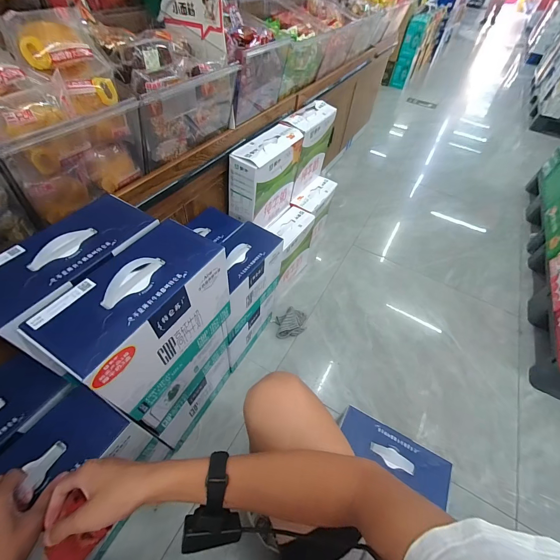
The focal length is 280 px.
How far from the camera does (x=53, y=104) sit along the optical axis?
1.313 ft

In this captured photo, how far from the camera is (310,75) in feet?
3.307

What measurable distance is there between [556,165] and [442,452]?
1.672 meters

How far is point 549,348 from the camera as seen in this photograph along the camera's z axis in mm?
1079

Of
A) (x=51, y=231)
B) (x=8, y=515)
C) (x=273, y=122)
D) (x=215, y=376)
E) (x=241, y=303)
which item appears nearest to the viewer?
(x=8, y=515)

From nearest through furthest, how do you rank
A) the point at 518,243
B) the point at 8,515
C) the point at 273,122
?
the point at 8,515, the point at 273,122, the point at 518,243

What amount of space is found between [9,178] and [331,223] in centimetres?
132.8

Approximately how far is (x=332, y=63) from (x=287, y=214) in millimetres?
608

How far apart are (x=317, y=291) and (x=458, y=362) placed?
57.5 cm

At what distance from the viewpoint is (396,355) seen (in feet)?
3.378

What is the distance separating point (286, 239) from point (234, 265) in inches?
13.03

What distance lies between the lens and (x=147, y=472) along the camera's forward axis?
0.354 meters

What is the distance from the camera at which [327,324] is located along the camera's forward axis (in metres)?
1.109

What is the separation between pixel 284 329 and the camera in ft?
3.491

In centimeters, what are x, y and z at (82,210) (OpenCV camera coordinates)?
(-36.1, -12.7, 51.7)

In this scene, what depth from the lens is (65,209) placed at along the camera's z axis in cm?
49.6

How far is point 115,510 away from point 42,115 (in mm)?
516

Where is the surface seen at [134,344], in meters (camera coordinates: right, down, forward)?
(-0.202, 0.090, 0.392)

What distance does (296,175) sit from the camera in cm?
102.0

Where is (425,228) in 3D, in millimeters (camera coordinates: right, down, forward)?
(733, -262, 1428)

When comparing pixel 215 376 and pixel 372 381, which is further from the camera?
pixel 372 381

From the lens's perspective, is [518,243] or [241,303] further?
[518,243]

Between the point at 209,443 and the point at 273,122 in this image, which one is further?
the point at 273,122
